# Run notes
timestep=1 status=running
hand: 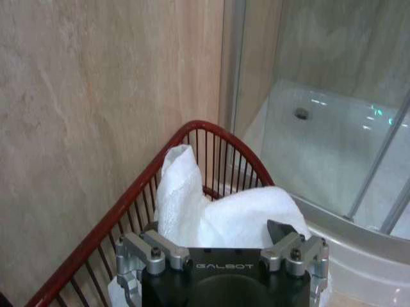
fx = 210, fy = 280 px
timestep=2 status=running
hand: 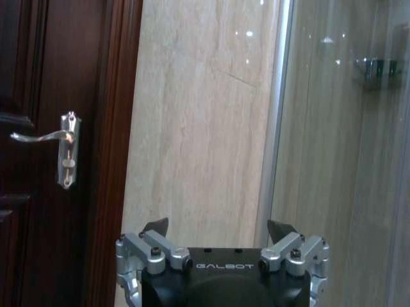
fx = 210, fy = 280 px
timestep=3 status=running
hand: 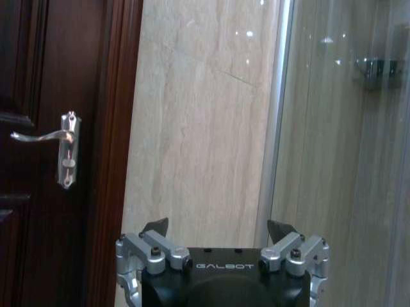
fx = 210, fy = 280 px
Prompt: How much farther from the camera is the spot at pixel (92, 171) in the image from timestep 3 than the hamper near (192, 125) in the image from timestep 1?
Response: 91 mm.

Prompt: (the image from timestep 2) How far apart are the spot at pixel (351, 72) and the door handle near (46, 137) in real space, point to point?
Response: 810 mm.

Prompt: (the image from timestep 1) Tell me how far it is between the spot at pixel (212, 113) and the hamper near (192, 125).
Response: 137 mm.

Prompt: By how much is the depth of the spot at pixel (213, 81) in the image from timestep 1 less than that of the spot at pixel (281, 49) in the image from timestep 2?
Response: 289 mm.

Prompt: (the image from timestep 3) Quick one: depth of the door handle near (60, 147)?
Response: 513 mm.

